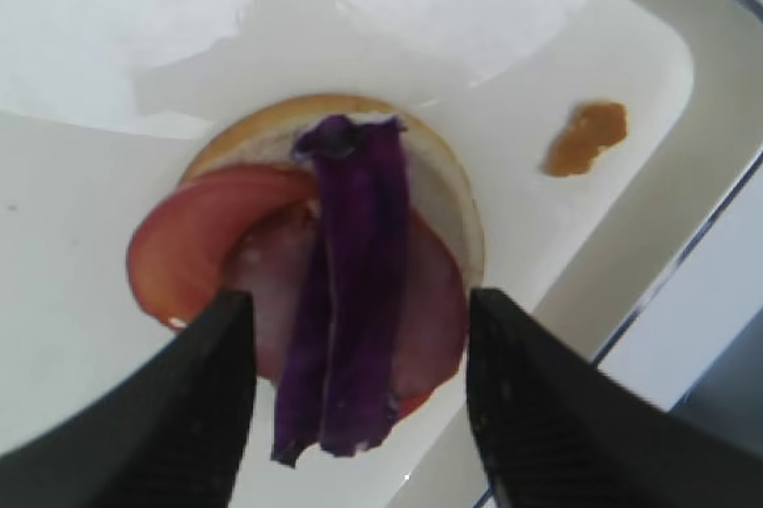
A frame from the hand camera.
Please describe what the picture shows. Two dark gripper fingers are positioned near an open-faced stack of bread, a red tomato slice, pink meat and a purple leafy strip on a white surface.
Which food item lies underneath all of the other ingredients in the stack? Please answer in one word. Bread
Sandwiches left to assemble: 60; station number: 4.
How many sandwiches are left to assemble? There are 60 sandwiches left to assemble.
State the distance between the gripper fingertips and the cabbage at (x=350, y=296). Approx. 0.021 m.
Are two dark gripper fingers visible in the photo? Yes, they are.
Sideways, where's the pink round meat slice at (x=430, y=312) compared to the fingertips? Right by 0.017 m.
